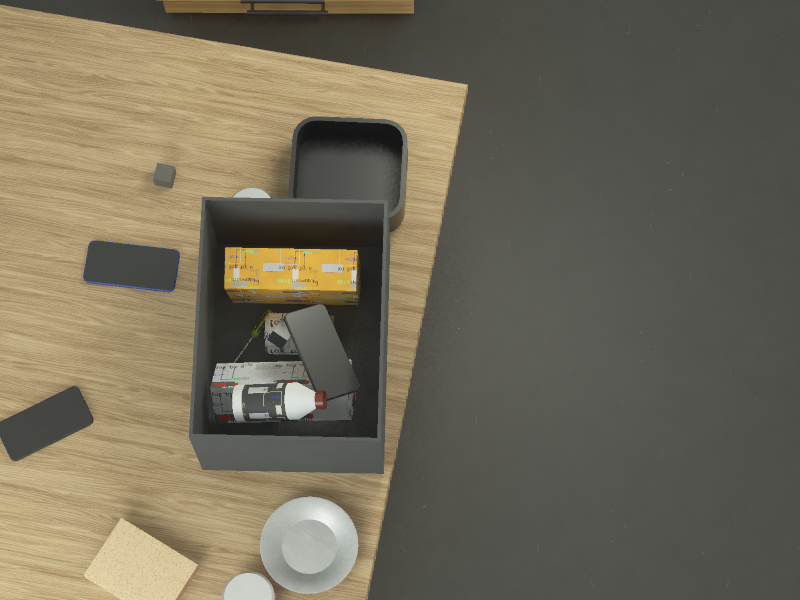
Is the phone at 131,266's width under 3 centimeters?
nope
What does the bottle measure lengthwise? Measure in centimetres.
15 centimeters
I'd like to know the width of the bottle. Measure in centimetres.
6 centimeters
Could you estimate how far the screwdriver is from the camera? Measure in centimetres.
377 centimeters
Range to the cube at 164,175? Measure in centimetres.
384 centimeters
